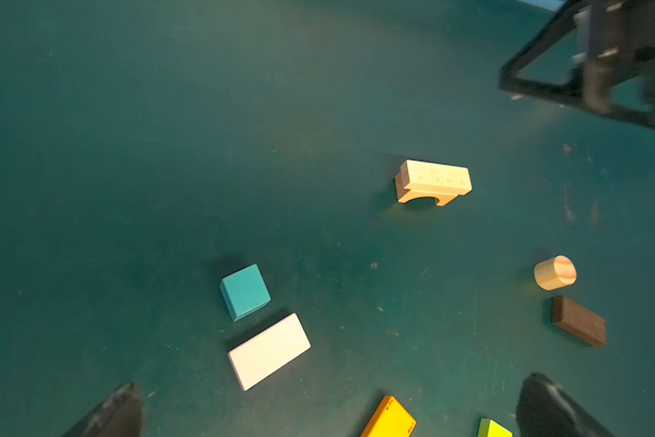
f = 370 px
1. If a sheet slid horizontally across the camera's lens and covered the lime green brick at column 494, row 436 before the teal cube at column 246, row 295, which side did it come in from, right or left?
right
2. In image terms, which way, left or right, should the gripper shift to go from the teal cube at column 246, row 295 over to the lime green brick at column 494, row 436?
right
